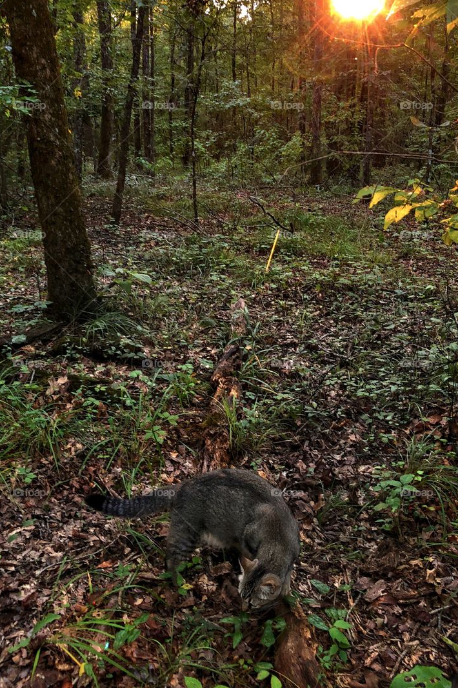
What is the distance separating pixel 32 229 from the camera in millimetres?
12235

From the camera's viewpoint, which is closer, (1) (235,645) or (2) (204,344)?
(1) (235,645)

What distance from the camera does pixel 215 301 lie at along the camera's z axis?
8444 millimetres

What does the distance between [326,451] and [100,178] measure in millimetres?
18017

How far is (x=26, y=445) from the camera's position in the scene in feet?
14.4

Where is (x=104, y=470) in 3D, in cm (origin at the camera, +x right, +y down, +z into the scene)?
(-120, 122, 439)

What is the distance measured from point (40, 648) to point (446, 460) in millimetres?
4080

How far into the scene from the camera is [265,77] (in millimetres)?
24726

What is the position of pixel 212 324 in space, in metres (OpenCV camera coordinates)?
(-0.27, -0.33, 7.53)

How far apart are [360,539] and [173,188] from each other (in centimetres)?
1517

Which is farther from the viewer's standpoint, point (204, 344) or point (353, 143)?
point (353, 143)

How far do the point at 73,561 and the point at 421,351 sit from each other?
214 inches

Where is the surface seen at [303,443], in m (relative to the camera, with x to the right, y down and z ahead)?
(0.90, 1.19, 5.43)

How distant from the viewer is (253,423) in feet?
17.6

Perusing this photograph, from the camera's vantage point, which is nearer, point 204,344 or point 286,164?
point 204,344

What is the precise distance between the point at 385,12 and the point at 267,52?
21.2 meters

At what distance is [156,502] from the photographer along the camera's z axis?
11.6 feet

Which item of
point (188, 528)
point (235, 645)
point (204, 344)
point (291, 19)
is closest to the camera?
point (235, 645)

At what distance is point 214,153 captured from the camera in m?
26.2

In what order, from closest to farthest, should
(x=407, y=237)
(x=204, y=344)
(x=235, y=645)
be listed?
(x=235, y=645) < (x=204, y=344) < (x=407, y=237)

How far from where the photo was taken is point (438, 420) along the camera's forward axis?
544cm

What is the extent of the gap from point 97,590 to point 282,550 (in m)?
1.35

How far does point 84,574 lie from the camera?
3362 mm
